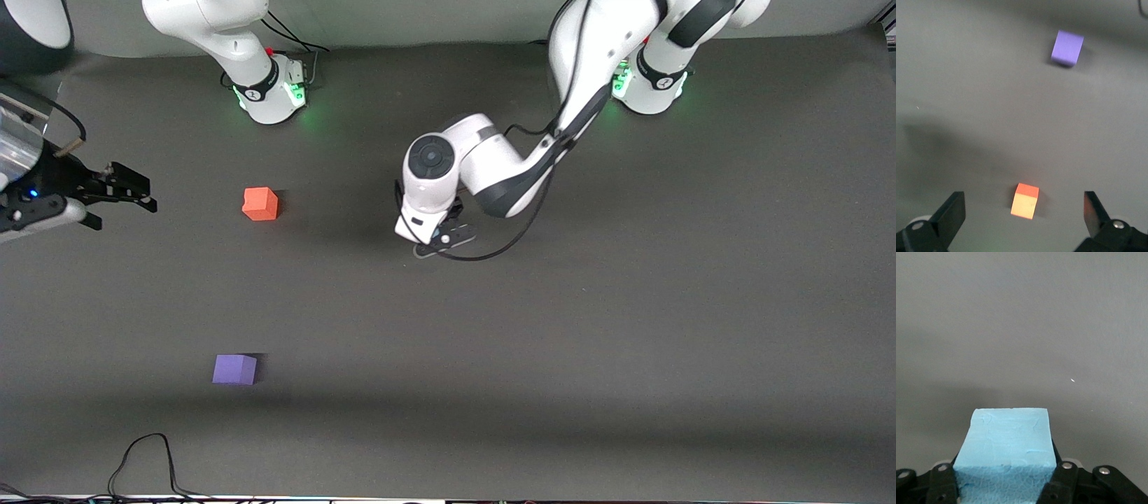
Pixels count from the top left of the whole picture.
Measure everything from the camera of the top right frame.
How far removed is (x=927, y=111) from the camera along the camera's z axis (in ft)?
1.97

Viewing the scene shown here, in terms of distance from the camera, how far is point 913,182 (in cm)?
63.6

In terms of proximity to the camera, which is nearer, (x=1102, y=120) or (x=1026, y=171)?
(x=1102, y=120)

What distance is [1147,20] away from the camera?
1.594ft

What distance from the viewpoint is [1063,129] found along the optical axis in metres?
0.55

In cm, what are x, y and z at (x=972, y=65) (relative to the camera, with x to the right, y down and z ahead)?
(-13.5, -16.4, 56.3)

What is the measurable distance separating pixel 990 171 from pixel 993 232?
0.640ft

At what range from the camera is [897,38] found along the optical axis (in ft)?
1.91

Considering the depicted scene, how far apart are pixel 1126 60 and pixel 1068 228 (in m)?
0.50

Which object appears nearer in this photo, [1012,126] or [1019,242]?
[1012,126]

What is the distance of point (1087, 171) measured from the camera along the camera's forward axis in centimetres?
55.7

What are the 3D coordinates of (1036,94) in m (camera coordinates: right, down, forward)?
(0.041, -0.084, 0.549)

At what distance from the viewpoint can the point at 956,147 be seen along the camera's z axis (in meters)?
0.60

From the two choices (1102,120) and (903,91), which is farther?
(903,91)

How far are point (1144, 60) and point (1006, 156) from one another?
17.63 inches

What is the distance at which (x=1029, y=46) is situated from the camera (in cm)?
53.4

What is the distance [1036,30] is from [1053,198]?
0.47 m
